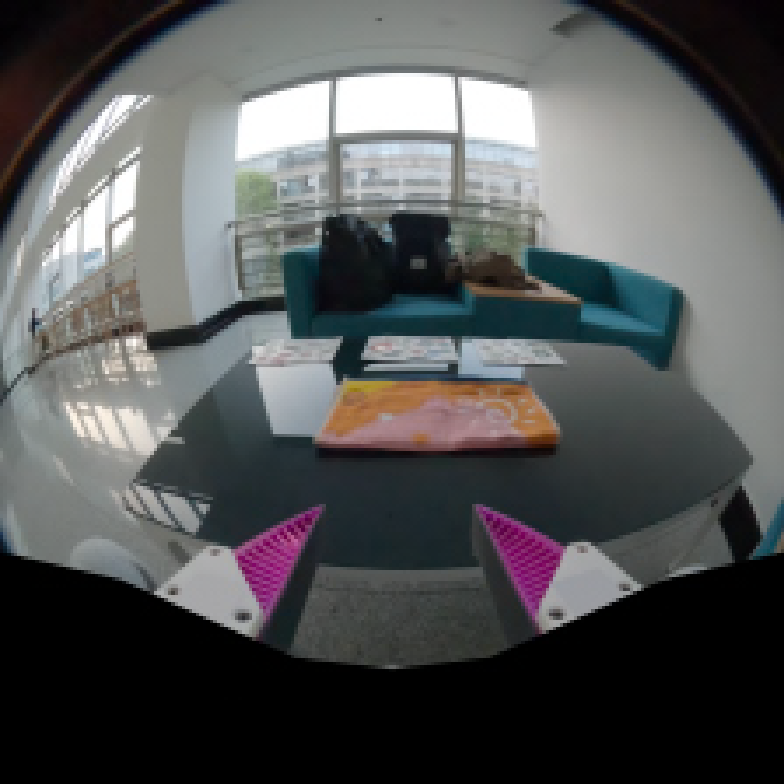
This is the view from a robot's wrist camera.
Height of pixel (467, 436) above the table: 2 centimetres
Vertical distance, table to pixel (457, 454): 0 centimetres
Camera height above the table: 27 centimetres
